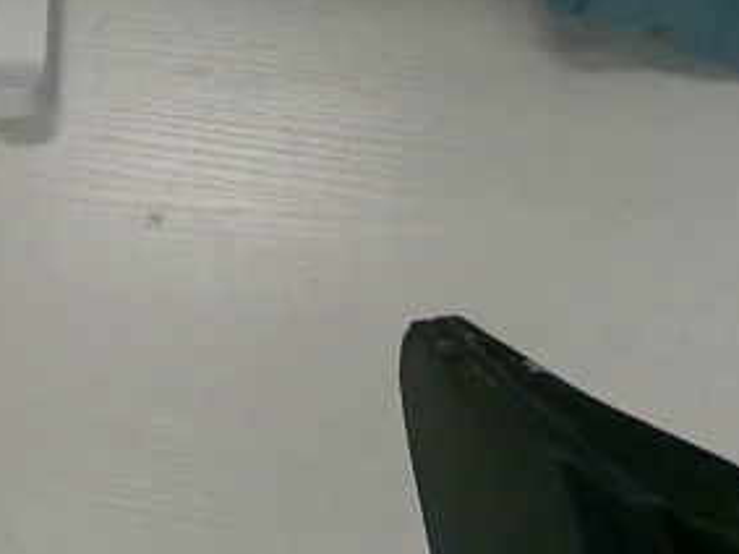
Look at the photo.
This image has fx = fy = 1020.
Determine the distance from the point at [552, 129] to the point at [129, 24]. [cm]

About 19.2 centimetres.

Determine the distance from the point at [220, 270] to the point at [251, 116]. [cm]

About 7.0 centimetres.

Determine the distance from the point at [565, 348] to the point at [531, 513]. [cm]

About 34.9 centimetres.

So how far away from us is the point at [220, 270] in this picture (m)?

Estimated at 0.438 metres.

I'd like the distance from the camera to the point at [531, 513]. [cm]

I'd say 10.1 centimetres.

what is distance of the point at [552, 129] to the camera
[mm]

Roughly 455 millimetres from the viewpoint.

